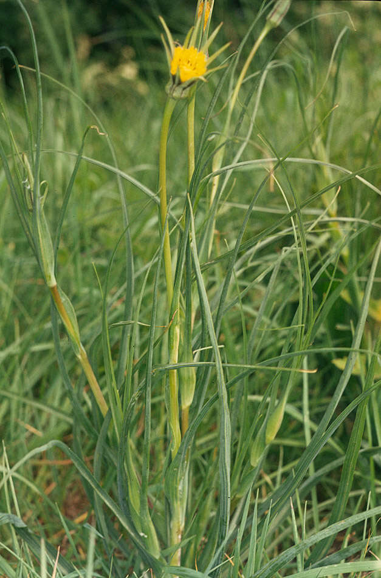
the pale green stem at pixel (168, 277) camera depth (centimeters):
67.0
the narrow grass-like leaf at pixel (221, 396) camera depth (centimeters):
63.9
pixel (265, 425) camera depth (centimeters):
69.5
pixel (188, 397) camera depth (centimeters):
69.0
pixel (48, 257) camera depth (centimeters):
67.0
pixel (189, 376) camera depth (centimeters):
68.1
